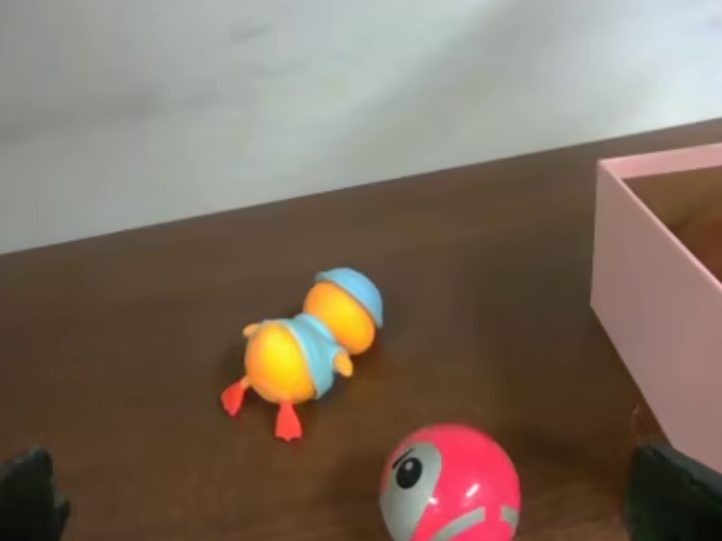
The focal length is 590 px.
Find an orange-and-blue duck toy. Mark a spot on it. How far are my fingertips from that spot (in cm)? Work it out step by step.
Where the fingertips would meet: at (343, 476), depth: about 9.5 cm
Orange-and-blue duck toy: at (299, 348), depth: about 33.6 cm
Ahead = object depth - fingertip depth = 33.6 - 9.5 = 24.1 cm
Right of the fingertips: about -2.7 cm
Down from the fingertips: about 1.2 cm
Total distance = sqrt(ahead^2 + right^2 + down^2) = sqrt(24.1^2 + (-2.7)^2 + 1.2^2) = 24.3 cm
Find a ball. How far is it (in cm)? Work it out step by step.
Location: (449, 500)
Edge pixels: (381, 497), (518, 497)
Apparent size = 518 - 381 = 137 px
Real size: about 5.4 cm
Distance = focal length * real size / apparent size = 590 * 5.4 / 137 = 23.3 cm
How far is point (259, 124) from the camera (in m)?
0.592
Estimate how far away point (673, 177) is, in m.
0.341
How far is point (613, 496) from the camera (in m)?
0.267
